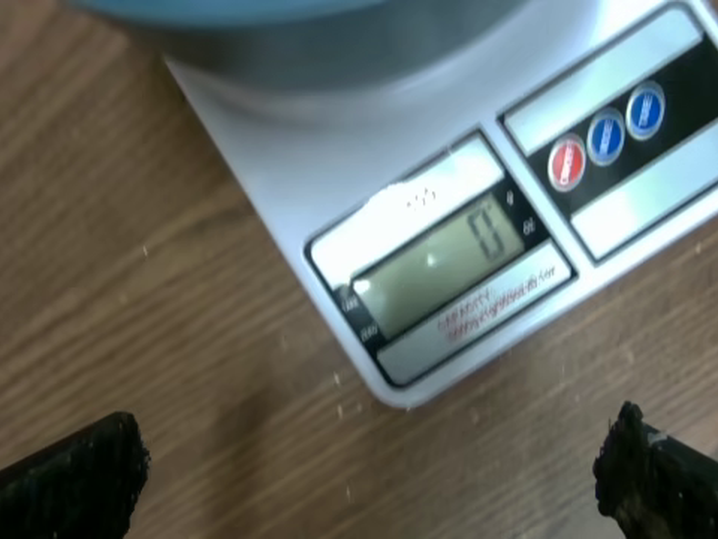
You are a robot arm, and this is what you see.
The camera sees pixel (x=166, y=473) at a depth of 17.4 cm.
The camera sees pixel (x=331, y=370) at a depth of 16.9 cm.
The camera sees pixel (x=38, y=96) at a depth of 20.2 cm.
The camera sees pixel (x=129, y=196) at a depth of 19.0 cm.
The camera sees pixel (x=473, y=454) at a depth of 15.7 cm.
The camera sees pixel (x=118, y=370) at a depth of 18.2 cm.
